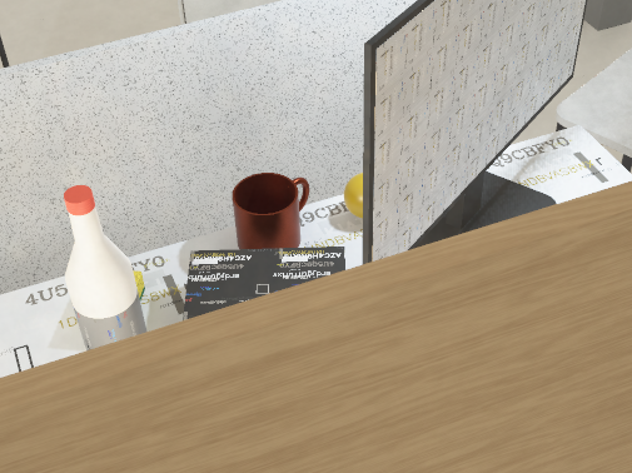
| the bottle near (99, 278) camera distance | 3.4 feet |
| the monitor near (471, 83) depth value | 3.8 feet |
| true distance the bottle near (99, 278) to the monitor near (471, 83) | 1.6 feet |
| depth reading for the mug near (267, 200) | 4.6 feet |
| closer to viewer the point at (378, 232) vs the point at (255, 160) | the point at (378, 232) |
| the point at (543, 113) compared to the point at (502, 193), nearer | the point at (502, 193) |
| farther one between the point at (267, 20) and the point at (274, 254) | the point at (267, 20) |
